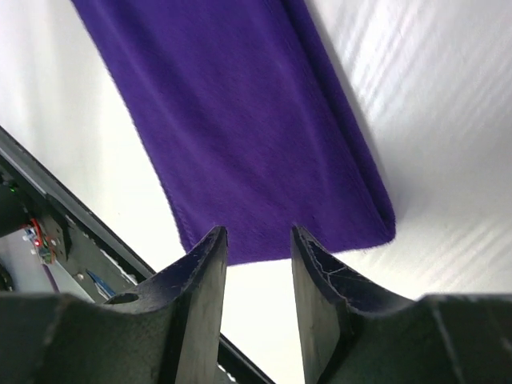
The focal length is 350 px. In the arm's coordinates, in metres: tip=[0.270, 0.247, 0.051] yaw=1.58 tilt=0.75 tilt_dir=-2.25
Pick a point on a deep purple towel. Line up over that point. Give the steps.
Deep purple towel: pixel (219, 66)
Going straight down, the gripper lands at: (304, 198)
Error right in the image ≈ -0.051 m
Error up in the image ≈ 0.062 m
Image right, in the arm's axes = (cos(yaw), sin(yaw)) = (cos(1.58), sin(1.58)) = (-0.009, 1.000)
Image up, in the arm's axes = (-sin(yaw), cos(yaw)) = (-1.000, -0.009)
Move = error right × image right + error up × image up = -0.051 × (-0.009, 1.000) + 0.062 × (-1.000, -0.009) = (-0.062, -0.052) m
Target = tip + move = (0.270, 0.247) + (-0.062, -0.052) = (0.208, 0.195) m
Length of the move = √((-0.062)² + (-0.052)²) = 0.081 m
Already lined up (within 0.02 m)? 0.081 ≥ 0.02, so no
